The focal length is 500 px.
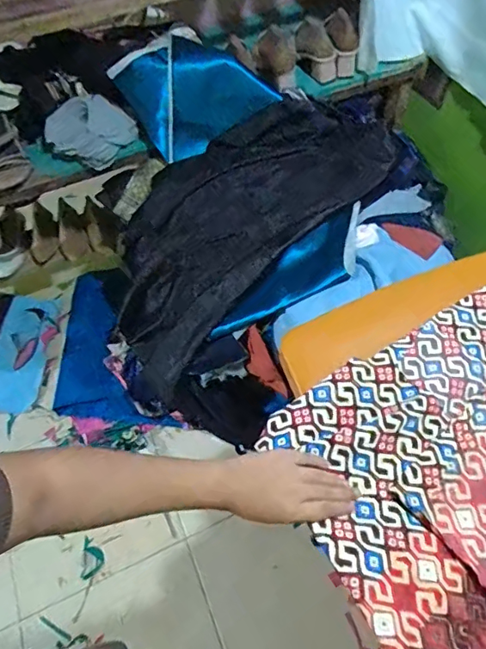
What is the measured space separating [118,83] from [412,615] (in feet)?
3.321

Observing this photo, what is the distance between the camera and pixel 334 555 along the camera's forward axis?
0.506 m

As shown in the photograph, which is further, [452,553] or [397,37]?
[397,37]

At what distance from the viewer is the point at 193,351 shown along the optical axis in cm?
111.9

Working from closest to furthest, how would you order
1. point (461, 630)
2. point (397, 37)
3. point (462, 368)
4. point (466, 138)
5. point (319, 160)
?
point (461, 630) → point (462, 368) → point (319, 160) → point (397, 37) → point (466, 138)

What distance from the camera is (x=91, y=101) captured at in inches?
42.88

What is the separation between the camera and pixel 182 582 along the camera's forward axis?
1.187 meters

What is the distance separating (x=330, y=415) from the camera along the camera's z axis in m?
0.605

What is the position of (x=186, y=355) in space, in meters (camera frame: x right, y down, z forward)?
(-0.127, 0.067, 1.131)

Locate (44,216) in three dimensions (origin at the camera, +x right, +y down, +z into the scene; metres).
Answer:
(-0.577, -0.315, 1.453)

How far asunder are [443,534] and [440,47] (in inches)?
42.89

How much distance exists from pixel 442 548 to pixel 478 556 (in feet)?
0.119

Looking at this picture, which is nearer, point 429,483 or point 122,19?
point 429,483

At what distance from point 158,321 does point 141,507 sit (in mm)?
796

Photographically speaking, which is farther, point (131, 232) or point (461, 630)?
point (131, 232)

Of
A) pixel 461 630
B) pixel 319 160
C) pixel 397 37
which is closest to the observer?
pixel 461 630

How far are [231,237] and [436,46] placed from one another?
2.262 ft

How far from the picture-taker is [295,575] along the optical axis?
116.2 cm

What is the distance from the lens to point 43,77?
4.007 ft

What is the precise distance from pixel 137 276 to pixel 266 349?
1.250 ft

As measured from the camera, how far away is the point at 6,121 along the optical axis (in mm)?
1113

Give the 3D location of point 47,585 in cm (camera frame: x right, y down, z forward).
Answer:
(-44.0, 58.8, 118.3)

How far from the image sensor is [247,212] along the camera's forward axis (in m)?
1.019
